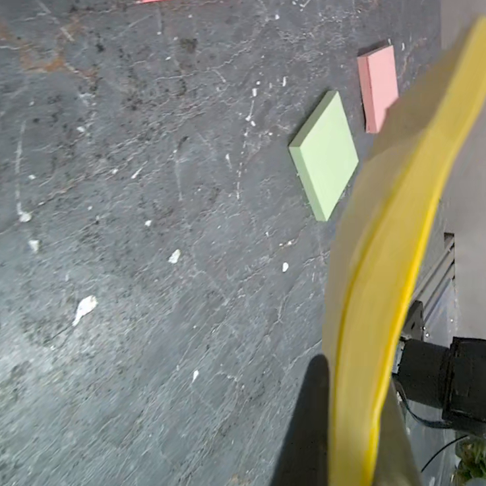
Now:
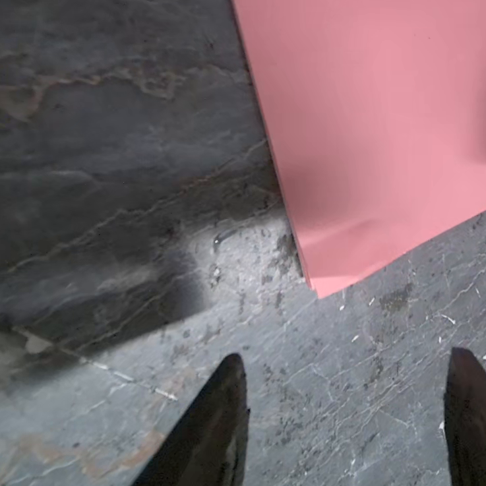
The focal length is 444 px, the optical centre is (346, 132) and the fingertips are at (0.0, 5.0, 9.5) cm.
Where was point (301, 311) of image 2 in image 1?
[138, 22]
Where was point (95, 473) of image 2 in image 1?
[27, 65]
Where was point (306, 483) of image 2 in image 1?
[147, 150]
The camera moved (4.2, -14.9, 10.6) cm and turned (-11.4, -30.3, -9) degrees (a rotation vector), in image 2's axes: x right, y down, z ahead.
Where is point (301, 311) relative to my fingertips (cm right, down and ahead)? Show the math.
In image 1: (138, 22)
Lens distortion: small
Corrected for the turn = (138, 22) rotated by (11.4, 30.3, 9) degrees = (407, -78)
Shift in y = -78 - 311 = -389 px
Pixels from centre = -78 - 132 = -210 px
Depth = (focal length * move down - pixels from centre * move ahead) / shift = (444 * (-14.9) - (-210) * 10.6) / (-389) = (-6615.6 - (-2226)) / (-389) = -4389.6 / (-389) = 11.3 cm
Right of the camera ~ -1.1 cm
Down from the camera ~ 4.3 cm
From the fingertips = (right, down, depth) - fingertips = (-1.1, 4.3, 11.3) - (0.0, 5.0, 9.5) = (-1.1, -0.7, 1.8) cm
Between the fingers? no
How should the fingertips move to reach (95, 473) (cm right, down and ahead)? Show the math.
In image 1: (27, 65)
Lens distortion: small
Corrected for the turn = (27, 65) rotated by (11.4, 30.3, 9) degrees = (314, -35)
Shift in y = -35 - 473 = -508 px
Pixels from centre = -35 - 132 = -167 px
Depth = (focal length * move down - pixels from centre * move ahead) / shift = (444 * (-14.9) - (-167) * 10.6) / (-508) = (-6615.6 - (-1770.2)) / (-508) = -4845.4 / (-508) = 9.5 cm
Right of the camera ~ -5.4 cm
Down from the camera ~ 6.9 cm
From the fingertips = (right, down, depth) - fingertips = (-5.4, 6.9, 9.5) - (0.0, 5.0, 9.5) = (-5.4, 1.9, 0.0) cm
Between the fingers? no
